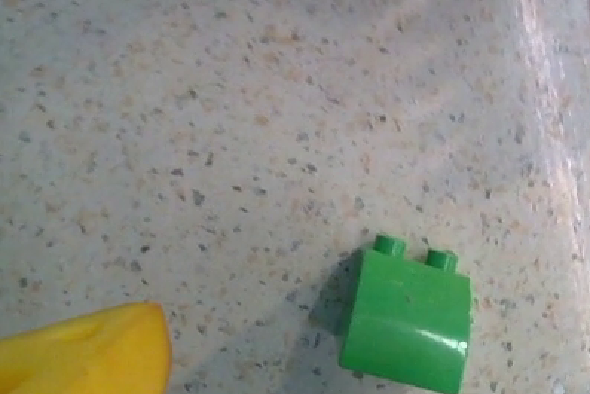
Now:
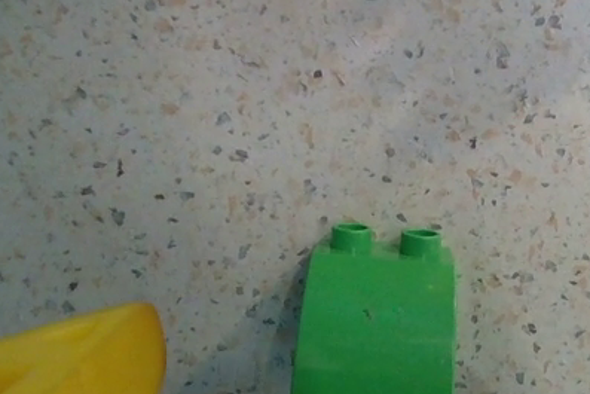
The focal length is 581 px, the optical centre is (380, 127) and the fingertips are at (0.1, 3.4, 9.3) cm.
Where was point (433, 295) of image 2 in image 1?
[456, 295]
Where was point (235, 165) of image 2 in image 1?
[304, 175]
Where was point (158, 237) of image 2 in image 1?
[227, 221]
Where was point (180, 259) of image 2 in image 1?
[242, 242]
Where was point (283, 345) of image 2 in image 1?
[310, 328]
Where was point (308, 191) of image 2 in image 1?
[357, 206]
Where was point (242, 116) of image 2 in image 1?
[318, 138]
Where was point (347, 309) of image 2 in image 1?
[392, 294]
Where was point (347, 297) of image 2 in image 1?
[393, 284]
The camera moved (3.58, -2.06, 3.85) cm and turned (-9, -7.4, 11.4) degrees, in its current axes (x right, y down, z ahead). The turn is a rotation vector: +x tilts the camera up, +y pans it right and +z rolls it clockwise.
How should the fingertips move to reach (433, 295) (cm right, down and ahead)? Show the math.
Match in image 1: (456, 295)
Lens distortion: small
With the camera's turn undone = (456, 295) rotated by (9, 7.4, -11.4) degrees = (553, 178)
Disparity in x = 553 - 433 = 120 px
Pixels from centre = 553 - 380 = 173 px
Depth = (focal length × move right - pixels from centre × move ahead) / disparity = (581 × 3.58 - 173 × 3.85) / 120 = (2079.98 - 666.05) / 120 = 1413.93 / 120 = 11.8 cm
Right of the camera = (x - centre x) × depth / focal length = (433 - 380) × 11.8 / 581 = 1.1 cm
Down from the camera = (y - centre y) × depth / focal length = (295 - 127) × 11.8 / 581 = 3.4 cm
From the fingertips = (right, down, depth) - fingertips = (1.1, 3.4, 11.8) - (0.1, 3.4, 9.3) = (1.0, 0.0, 2.5) cm
If I closed now, would that point be between the fingertips? no
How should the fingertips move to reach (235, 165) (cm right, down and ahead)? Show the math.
Match in image 1: (304, 175)
Lens distortion: small
With the camera's turn undone = (304, 175) rotated by (9, 7.4, -11.4) degrees = (381, 91)
Disparity in x = 381 - 235 = 146 px
Pixels from centre = 381 - 380 = 1 px
Depth = (focal length × move right - pixels from centre × move ahead) / disparity = (581 × 3.58 - 1 × 3.85) / 146 = (2079.98 - 3.85) / 146 = 2076.13 / 146 = 14.2 cm
Right of the camera = (x - centre x) × depth / focal length = (235 - 380) × 14.2 / 581 = -3.5 cm
Down from the camera = (y - centre y) × depth / focal length = (165 - 127) × 14.2 / 581 = 0.9 cm
From the fingertips = (right, down, depth) - fingertips = (-3.5, 0.9, 14.2) - (0.1, 3.4, 9.3) = (-3.6, -2.5, 4.9) cm
If I closed now, would that point be between the fingertips? no
